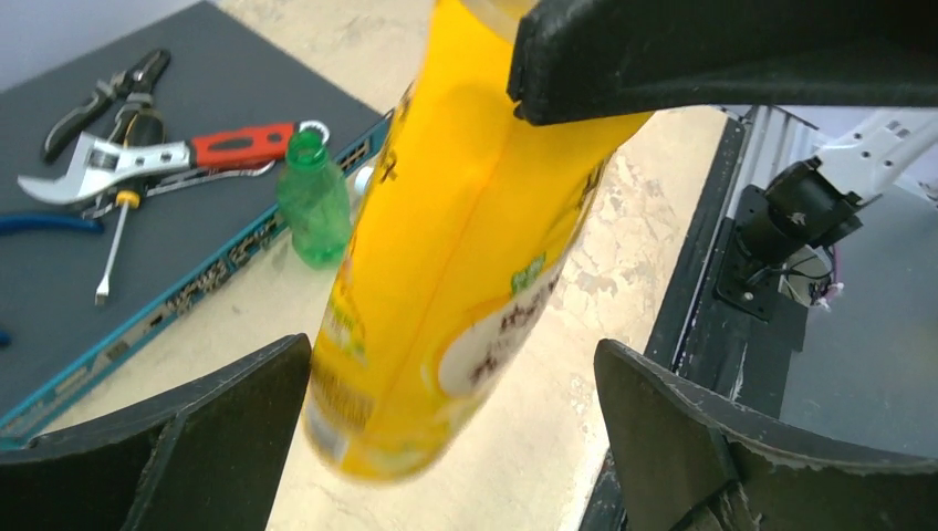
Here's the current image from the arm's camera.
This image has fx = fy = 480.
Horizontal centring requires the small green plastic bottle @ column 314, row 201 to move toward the right.
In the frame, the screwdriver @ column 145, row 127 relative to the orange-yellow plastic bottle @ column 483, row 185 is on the left.
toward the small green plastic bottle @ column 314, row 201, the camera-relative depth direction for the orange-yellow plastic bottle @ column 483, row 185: farther
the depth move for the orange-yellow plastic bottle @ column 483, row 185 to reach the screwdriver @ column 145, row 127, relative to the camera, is farther
